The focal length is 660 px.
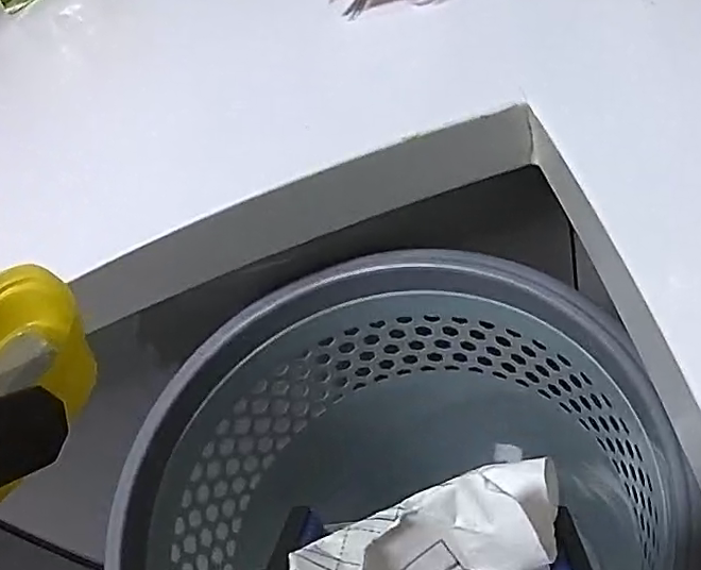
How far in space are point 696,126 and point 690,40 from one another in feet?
0.208

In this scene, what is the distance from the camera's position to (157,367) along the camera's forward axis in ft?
1.206

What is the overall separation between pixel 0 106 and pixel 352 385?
37.1cm

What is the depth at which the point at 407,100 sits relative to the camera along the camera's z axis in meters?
0.280

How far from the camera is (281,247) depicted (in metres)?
0.300

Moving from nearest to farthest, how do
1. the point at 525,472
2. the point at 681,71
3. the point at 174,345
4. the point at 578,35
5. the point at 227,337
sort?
1. the point at 525,472
2. the point at 681,71
3. the point at 578,35
4. the point at 227,337
5. the point at 174,345

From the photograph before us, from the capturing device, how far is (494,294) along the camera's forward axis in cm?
29.3

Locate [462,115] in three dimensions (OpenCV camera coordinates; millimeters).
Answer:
(45, -71, 263)

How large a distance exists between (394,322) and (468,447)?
14.2 centimetres

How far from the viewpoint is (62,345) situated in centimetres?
15.2

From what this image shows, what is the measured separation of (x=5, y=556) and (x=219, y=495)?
0.373m

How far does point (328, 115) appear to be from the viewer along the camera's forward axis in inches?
11.52

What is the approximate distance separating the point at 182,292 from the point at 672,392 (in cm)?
23.0

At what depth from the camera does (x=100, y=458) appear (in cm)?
43.8

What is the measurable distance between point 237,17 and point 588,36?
0.225m

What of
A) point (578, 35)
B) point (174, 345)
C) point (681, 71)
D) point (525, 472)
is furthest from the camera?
point (174, 345)

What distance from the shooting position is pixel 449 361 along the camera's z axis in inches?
13.88

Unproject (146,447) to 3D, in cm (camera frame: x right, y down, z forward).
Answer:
(-10.2, 7.6, 30.3)

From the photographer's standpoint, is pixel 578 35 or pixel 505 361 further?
pixel 505 361

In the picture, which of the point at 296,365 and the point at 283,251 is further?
the point at 296,365

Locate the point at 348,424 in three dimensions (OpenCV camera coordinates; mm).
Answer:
(-2, 86, 398)

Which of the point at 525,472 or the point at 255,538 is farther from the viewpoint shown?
the point at 255,538

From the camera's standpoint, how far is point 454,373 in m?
0.362
